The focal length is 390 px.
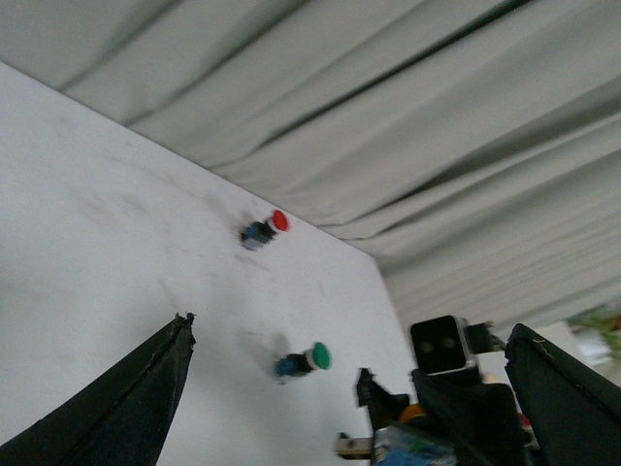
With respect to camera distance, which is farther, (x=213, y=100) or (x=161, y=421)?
(x=213, y=100)

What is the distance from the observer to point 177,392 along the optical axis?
0.093 m

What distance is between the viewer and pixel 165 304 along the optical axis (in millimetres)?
430

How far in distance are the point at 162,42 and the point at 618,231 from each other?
1.292 m

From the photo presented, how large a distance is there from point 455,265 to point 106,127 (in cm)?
92.0

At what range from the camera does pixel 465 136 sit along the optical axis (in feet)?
2.205

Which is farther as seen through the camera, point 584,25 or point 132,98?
point 584,25

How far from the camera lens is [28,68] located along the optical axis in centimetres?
40.9

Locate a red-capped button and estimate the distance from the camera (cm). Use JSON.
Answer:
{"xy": [264, 230], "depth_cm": 59.6}

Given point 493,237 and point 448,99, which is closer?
point 448,99

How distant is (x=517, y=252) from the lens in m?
1.093

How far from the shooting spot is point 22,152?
36.9 cm

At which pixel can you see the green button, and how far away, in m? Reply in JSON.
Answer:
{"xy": [302, 360], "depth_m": 0.517}

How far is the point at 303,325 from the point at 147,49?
0.451 m

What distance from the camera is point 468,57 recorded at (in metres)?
0.494

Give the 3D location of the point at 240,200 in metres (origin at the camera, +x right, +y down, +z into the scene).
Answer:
(-0.120, -0.066, 0.664)

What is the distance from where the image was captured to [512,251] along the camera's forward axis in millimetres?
1081

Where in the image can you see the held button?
[411, 443]

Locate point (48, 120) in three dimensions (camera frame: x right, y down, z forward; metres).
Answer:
(-0.280, -0.126, 0.410)

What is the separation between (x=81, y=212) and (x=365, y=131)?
401mm
